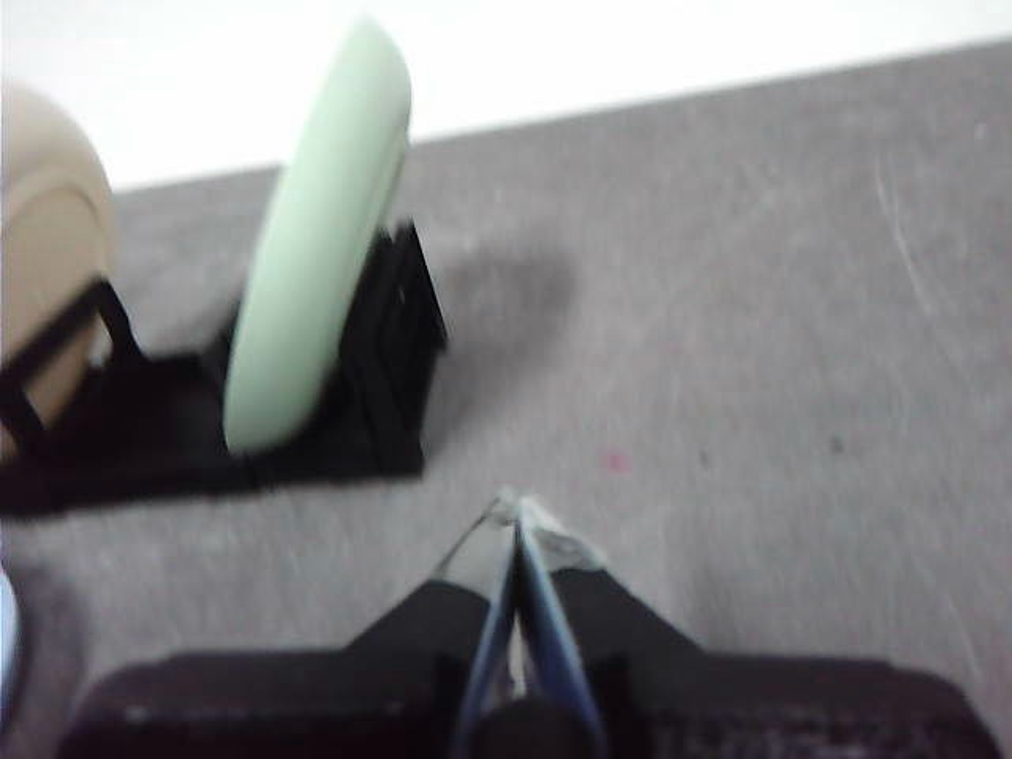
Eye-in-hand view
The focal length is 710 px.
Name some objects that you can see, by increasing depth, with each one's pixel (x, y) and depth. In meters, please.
1. green plate: [323, 217]; 0.235 m
2. light blue plate: [8, 609]; 0.273 m
3. beige plate: [57, 237]; 0.343 m

